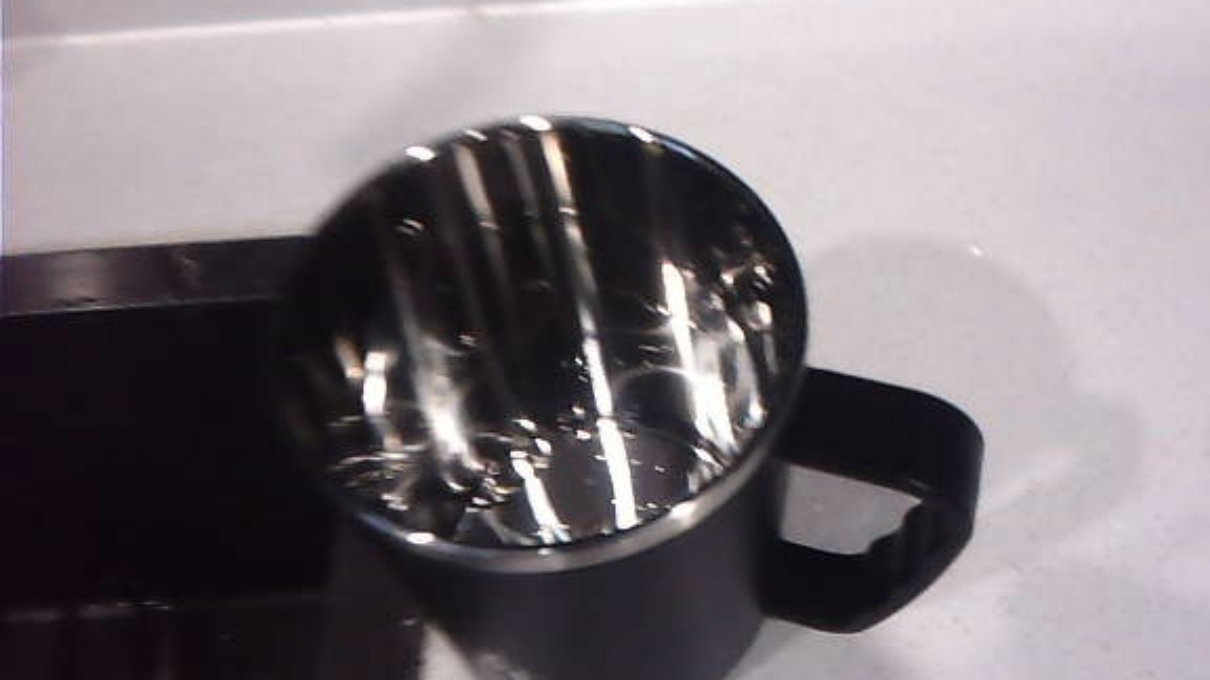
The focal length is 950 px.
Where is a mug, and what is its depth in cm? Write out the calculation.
Pixel: (538, 374)
Edge pixels: (371, 178), (794, 622)
Size in pixels = √((794 − 371)² + (622 − 178)²) = 613 px
Actual size ≈ 12.6 cm
Depth = focal length × actual size ÷ size in pixels = 950 × 12.6 ÷ 613 = 19.5 cm
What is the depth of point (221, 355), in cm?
30.3
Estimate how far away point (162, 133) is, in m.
0.329
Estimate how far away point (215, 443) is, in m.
0.344
